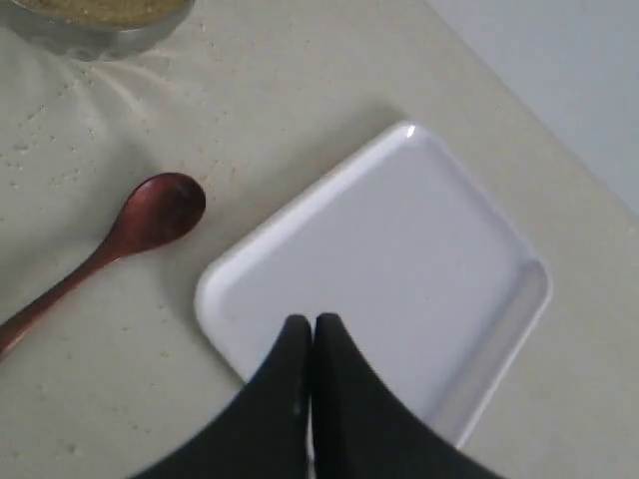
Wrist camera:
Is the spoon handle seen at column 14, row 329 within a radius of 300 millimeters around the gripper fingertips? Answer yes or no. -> yes
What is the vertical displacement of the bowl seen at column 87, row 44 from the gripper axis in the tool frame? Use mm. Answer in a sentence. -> In the gripper's frame, the bowl seen at column 87, row 44 sits relative to its pointing line, up or down, at 67 millimeters up.
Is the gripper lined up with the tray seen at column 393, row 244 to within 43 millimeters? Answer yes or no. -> no
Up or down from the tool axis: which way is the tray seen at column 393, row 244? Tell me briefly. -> It's down.
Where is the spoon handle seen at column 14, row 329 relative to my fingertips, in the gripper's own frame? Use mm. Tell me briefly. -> Shift 152 millimeters left, 69 millimeters down and 117 millimeters forward.
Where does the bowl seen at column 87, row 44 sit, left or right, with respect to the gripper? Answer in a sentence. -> To grasp the bowl seen at column 87, row 44, the jaws have to slide left.
